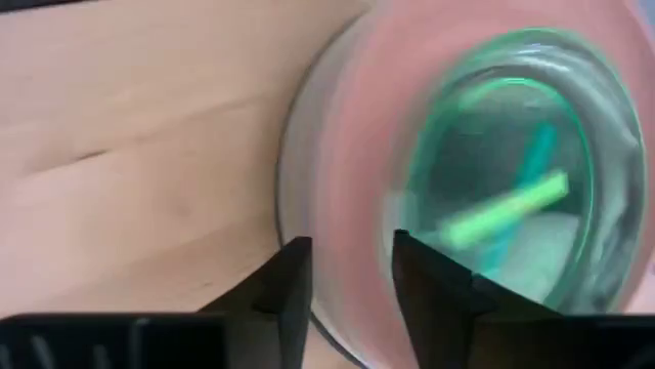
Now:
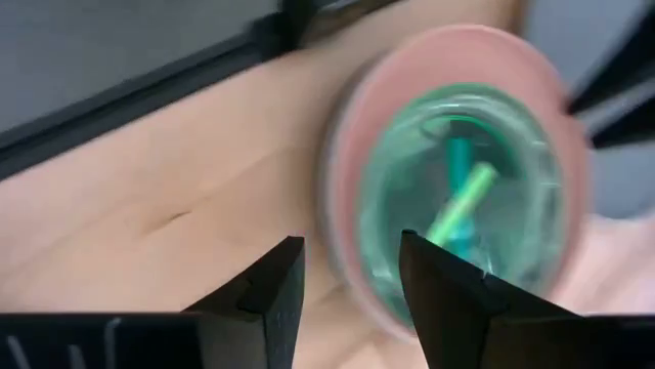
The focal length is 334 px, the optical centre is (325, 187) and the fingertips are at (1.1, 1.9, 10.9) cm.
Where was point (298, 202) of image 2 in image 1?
[266, 161]
